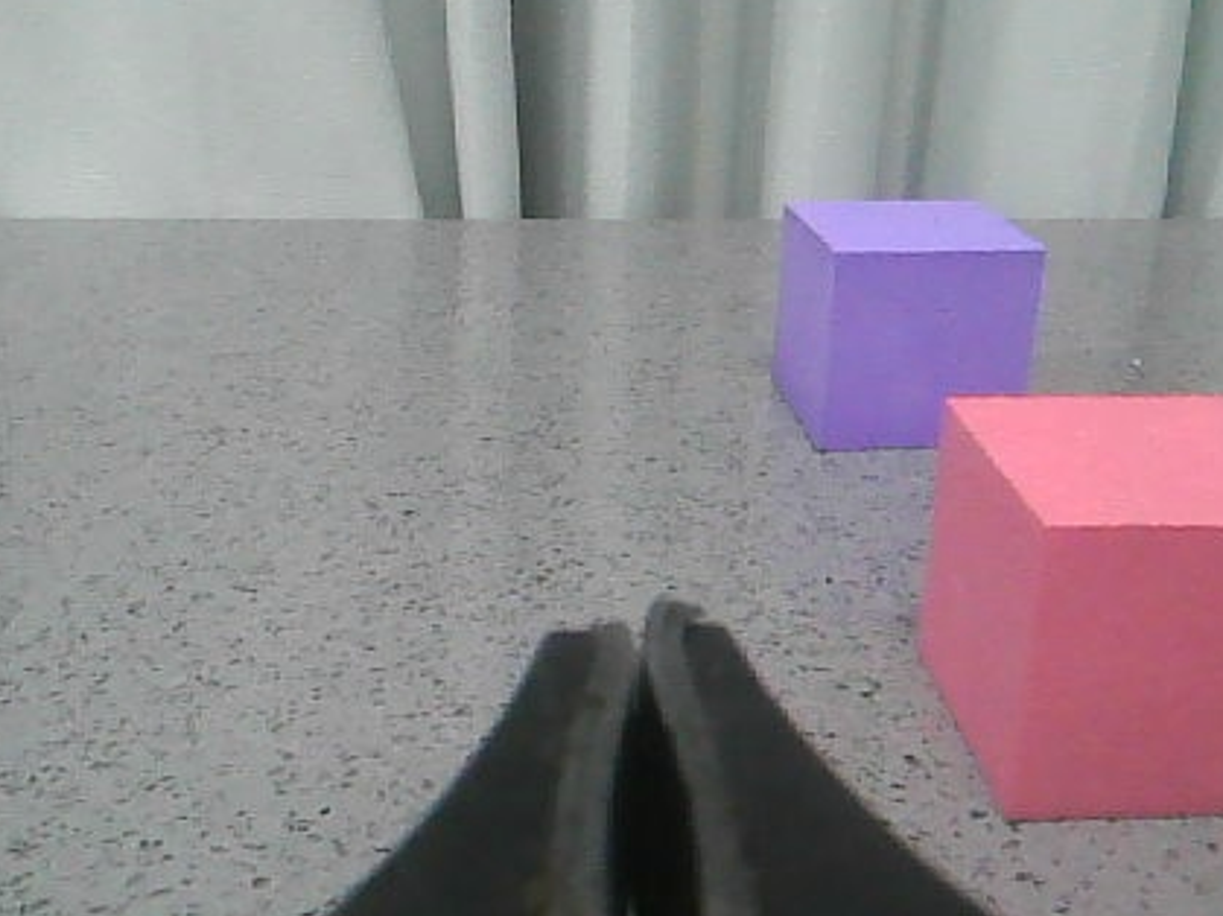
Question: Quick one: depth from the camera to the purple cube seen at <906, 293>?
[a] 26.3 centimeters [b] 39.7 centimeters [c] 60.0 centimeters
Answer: b

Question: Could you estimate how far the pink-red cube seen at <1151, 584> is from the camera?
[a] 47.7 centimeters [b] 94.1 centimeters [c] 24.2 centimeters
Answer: c

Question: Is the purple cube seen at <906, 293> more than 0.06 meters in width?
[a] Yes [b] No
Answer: a

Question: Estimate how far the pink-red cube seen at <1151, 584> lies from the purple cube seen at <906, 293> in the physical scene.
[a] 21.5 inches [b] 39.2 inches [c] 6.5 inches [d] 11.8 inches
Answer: c

